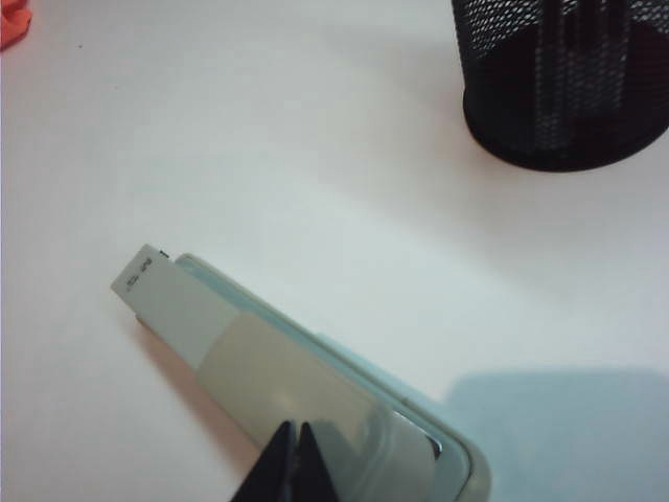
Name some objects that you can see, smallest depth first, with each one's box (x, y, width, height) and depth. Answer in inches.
1. black mesh pen holder: [453, 0, 216, 172]; 6.3 in
2. orange object: [0, 0, 32, 49]; 16.5 in

